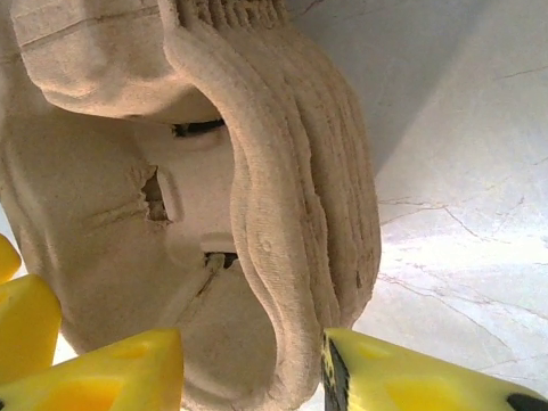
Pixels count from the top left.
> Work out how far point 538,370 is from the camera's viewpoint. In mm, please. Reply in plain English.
Point 538,370 appears at a camera distance of 166 millimeters.
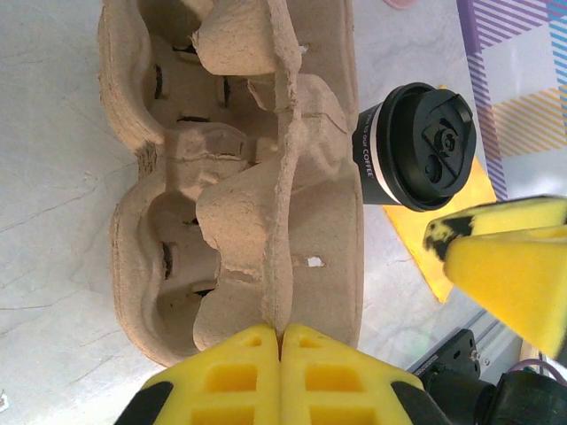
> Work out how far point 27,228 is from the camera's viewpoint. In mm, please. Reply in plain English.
Point 27,228 appears at a camera distance of 200 millimeters.
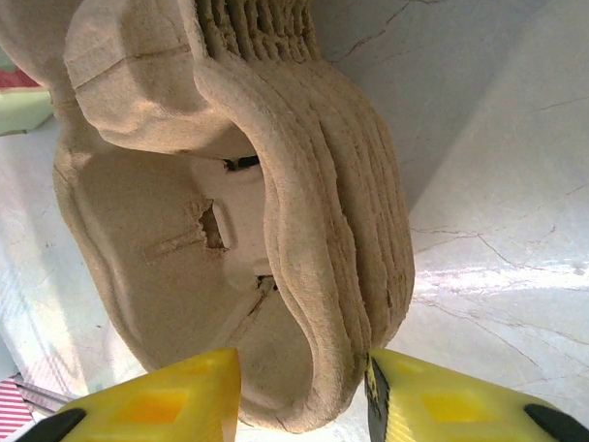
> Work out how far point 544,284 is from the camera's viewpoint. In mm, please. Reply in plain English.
Point 544,284 appears at a camera distance of 134 millimeters.
